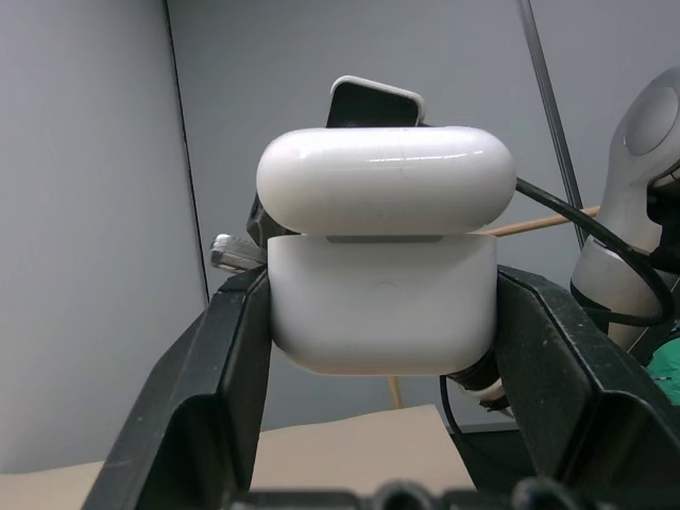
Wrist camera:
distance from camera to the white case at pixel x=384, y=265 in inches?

3.4 inches

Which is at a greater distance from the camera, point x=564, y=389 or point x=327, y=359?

point x=327, y=359

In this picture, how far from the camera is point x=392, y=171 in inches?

3.0 inches

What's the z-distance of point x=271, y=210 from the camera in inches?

3.3 inches

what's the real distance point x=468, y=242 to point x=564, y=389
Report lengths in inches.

1.3 inches

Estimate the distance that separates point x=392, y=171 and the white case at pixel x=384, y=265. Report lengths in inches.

0.8 inches

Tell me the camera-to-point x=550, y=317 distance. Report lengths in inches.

2.8 inches

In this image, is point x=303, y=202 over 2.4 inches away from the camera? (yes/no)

yes

